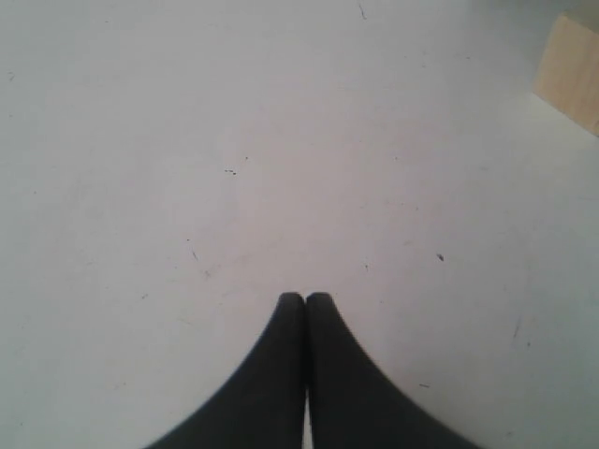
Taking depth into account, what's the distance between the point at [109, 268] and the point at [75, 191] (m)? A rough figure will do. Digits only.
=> 0.08
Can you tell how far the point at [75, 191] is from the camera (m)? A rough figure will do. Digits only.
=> 0.34
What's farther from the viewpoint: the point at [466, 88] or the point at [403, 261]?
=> point at [466, 88]
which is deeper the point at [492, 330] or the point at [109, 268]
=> point at [109, 268]
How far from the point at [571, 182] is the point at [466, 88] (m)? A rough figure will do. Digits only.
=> 0.12
